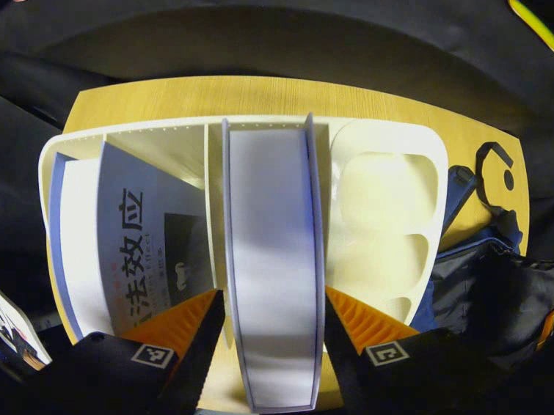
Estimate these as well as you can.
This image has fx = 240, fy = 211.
Q1. Does the white bookshelf at <392, 149> lie beyond 9.1 cm of the camera? (yes/no)
A1. yes

Q2. Is point <308, 35> farther from the camera than the wooden bench at <246, 93>, or is it the other way around?
A2. wooden bench at <246, 93>

Q3. Hey, which is nearer the camera, point <322, 70> or the white book at <273, 251>?
A3. white book at <273, 251>

Q4. Depth to point <313, 22>, please. (Unit: cm) No need to be exact. Digits only.
A4. 18

Q5. Which is the closer of the two, point <464, 256> or point <403, 303>?
A5. point <403, 303>

Q6. distance camera point <208, 314>
(Unit: cm) No need to be exact. Digits only.
A6. 11

Q7. In three-dimensional space, how far apart are the wooden bench at <246, 93> and point <403, 303> in cm? No need to be exact. Digits only.
A7. 37

Q8. Work out how far the white book at <273, 251> is from the white bookshelf at <392, 149>. (Unit: cm) No need to be exact. Digits only.
A8. 11

